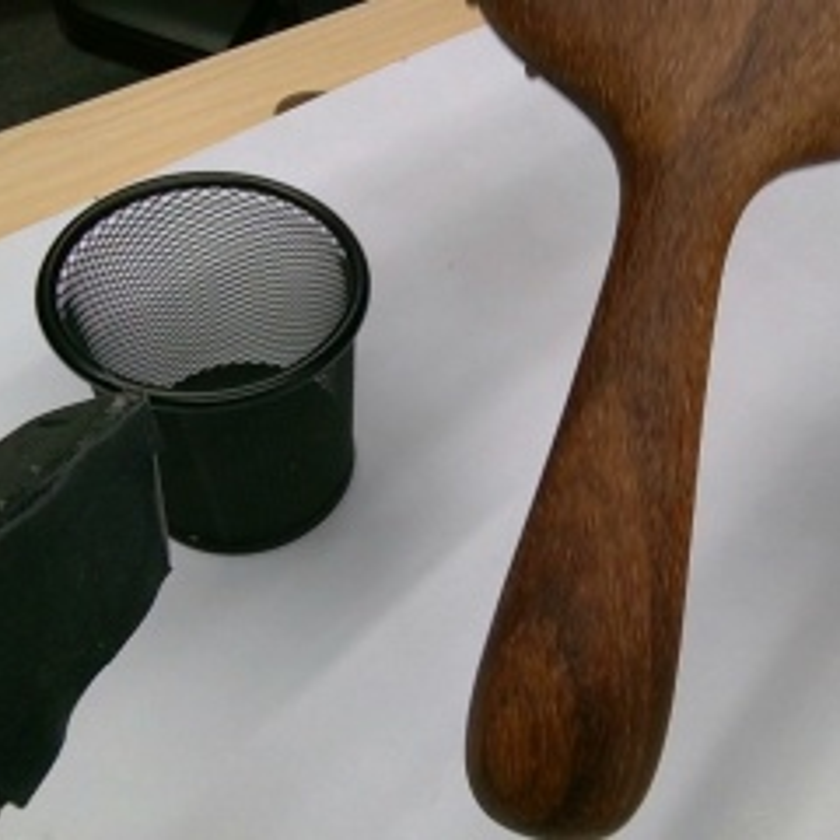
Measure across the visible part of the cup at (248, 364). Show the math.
Real span ~ 12.3 cm
Edges: (136, 185), (335, 502)
Span in the image = sqrt((335 - 136)**2 + (502 - 185)**2) = 374 px
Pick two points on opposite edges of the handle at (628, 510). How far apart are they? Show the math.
Real span ~ 2.2 cm
Edges: (539, 488), (692, 526)
Span in the image = sqrt((692 - 539)**2 + (526 - 488)**2) = 158 px
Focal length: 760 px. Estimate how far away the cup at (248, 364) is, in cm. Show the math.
Distance = focal length * real span / span in the image = 760 * 12.3 / 374 = 25.0 cm
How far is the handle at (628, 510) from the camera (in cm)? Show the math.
Distance = focal length * real span / span in the image = 760 * 2.2 / 158 = 10.6 cm
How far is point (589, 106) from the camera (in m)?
0.109
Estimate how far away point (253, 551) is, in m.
0.271
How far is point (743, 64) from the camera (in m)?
0.104
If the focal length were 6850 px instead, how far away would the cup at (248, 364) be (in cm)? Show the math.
Distance = focal length * real span / span in the image = 6850 * 12.3 / 374 = 225.3 cm
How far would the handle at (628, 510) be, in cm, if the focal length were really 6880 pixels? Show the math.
Distance = focal length * real span / span in the image = 6880 * 2.2 / 158 = 95.8 cm
